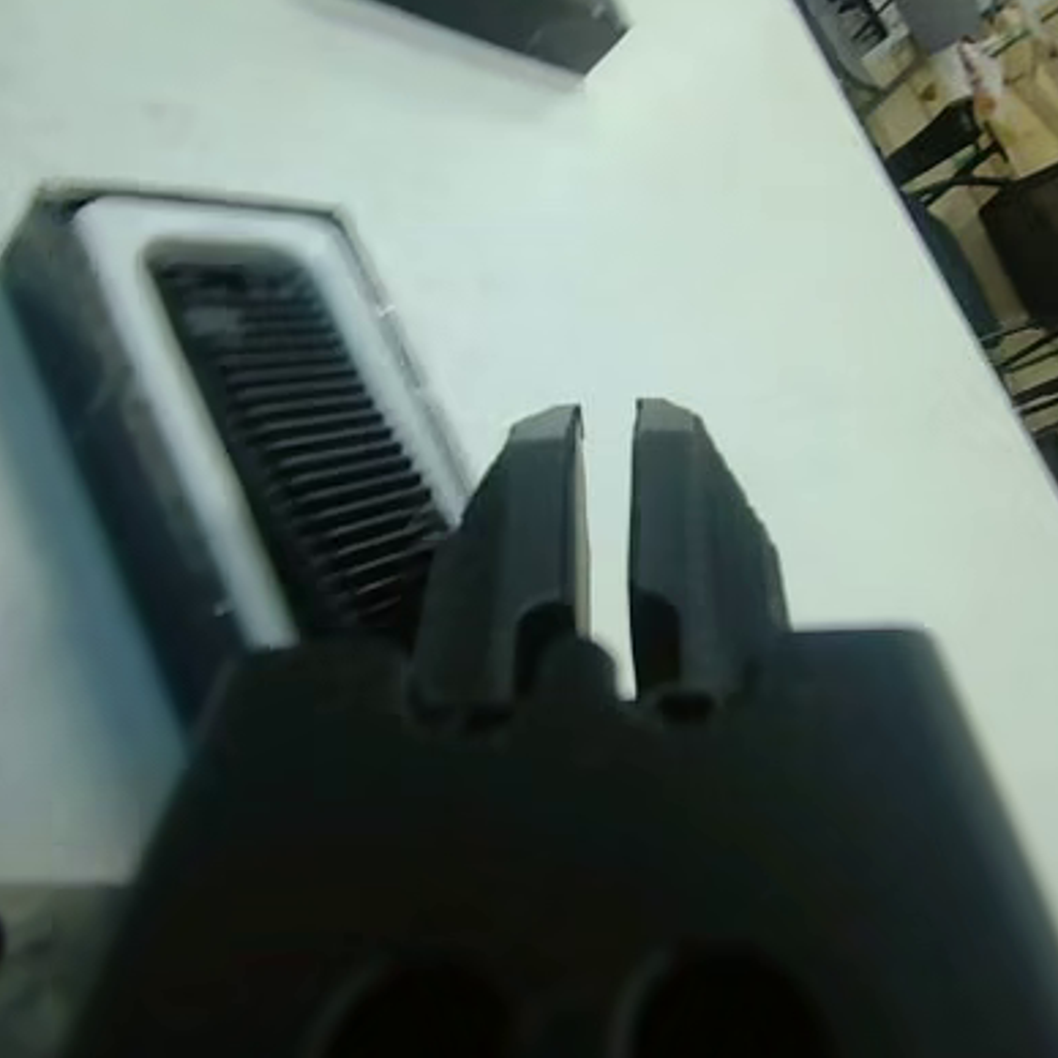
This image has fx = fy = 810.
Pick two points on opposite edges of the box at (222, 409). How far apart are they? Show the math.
Actual size ~ 5.1 cm
Endpoints: (80, 474), (398, 330)
Size in pixels = sqrt((398 - 80)**2 + (474 - 330)**2) = 349 px
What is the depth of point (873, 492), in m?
0.327
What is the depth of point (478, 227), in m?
0.211
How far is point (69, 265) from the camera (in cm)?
10.6
